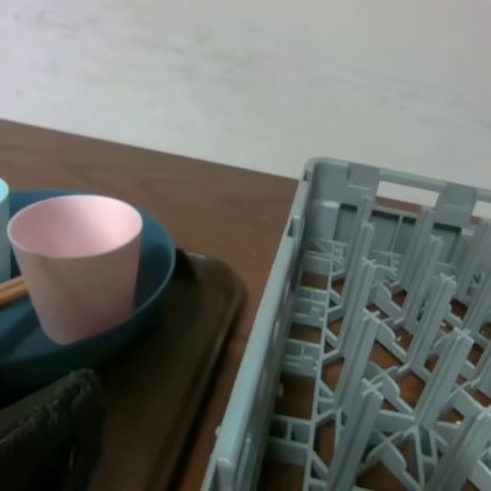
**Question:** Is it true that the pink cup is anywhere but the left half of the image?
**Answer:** no

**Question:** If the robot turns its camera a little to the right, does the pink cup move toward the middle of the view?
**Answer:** no

